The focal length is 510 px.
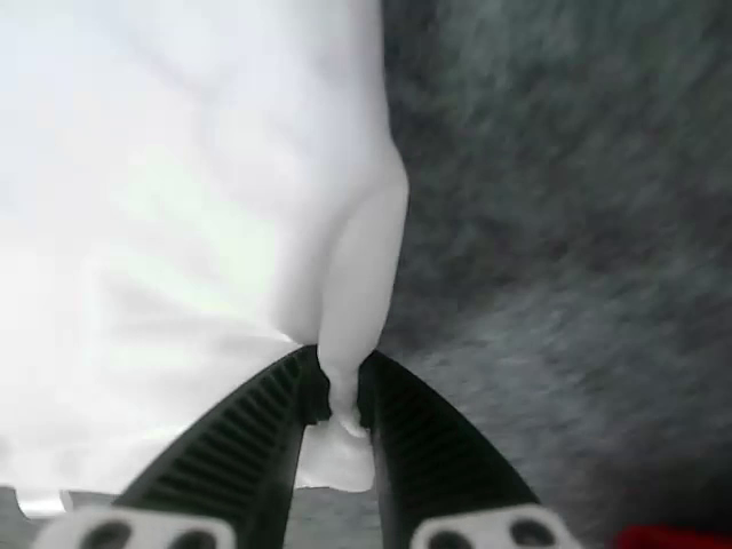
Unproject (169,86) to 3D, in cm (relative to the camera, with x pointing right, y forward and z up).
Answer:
(-4.1, 10.2, 3.7)

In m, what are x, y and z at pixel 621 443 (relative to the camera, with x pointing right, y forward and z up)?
(0.075, 0.159, -0.052)

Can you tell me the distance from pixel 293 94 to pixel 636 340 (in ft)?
0.35

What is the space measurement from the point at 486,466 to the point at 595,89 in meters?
0.07

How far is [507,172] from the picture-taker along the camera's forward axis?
113mm

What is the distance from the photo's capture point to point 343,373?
12.9 cm

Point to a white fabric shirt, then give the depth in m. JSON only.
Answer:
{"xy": [173, 230], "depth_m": 0.119}

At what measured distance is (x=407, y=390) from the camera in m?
0.11

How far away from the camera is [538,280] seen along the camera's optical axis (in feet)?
0.42

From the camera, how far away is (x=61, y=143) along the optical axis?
11.0 cm

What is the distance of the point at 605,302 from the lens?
13.1cm

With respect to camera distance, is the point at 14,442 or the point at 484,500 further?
the point at 14,442

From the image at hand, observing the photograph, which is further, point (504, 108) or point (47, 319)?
point (47, 319)

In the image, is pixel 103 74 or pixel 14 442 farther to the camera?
pixel 14 442

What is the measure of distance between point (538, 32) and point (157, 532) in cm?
10.3

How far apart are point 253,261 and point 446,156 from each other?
51 millimetres

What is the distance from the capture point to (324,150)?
0.11 metres

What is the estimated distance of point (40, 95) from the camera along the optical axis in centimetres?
10.5
